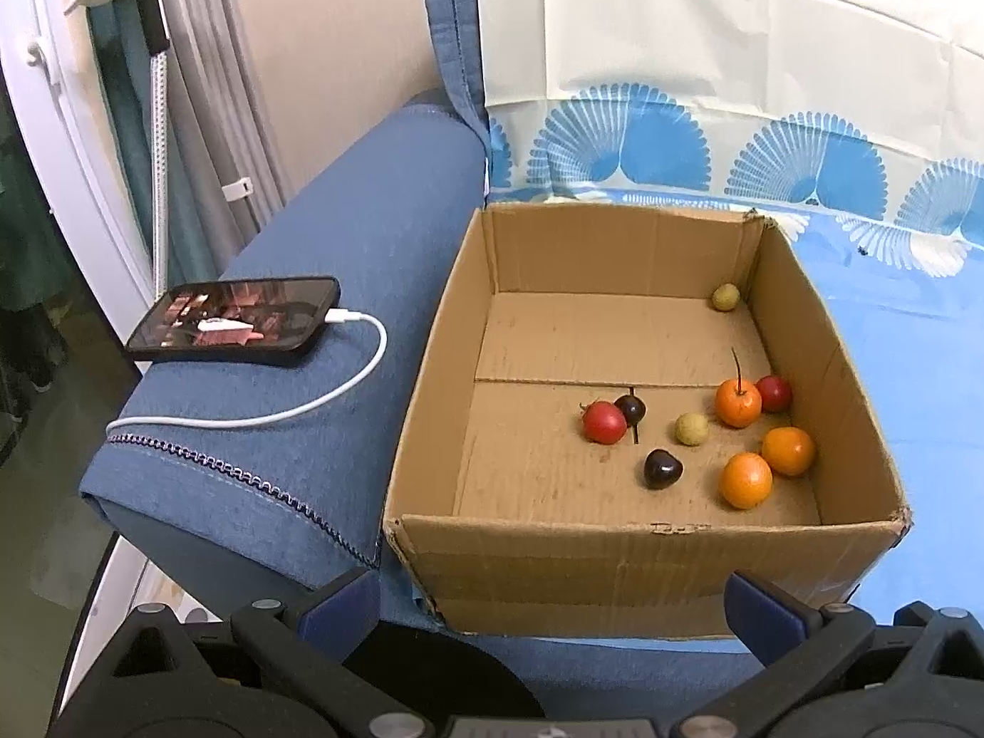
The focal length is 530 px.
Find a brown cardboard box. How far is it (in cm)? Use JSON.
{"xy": [524, 526], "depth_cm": 24.6}
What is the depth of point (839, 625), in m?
0.085
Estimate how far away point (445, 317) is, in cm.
36.2
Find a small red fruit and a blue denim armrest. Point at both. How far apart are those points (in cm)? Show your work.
Small red fruit: pixel (603, 423), depth ≈ 39.4 cm
Blue denim armrest: pixel (382, 224), depth ≈ 42.0 cm
Difference across the image ≈ 26.0 cm
Depth difference = 42.0 - 39.4 = 2.6 cm
Distance = √(difference across the image² + depth difference²) = √(26.0² + 2.6²) = 26.1 cm
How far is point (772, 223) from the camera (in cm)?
43.6
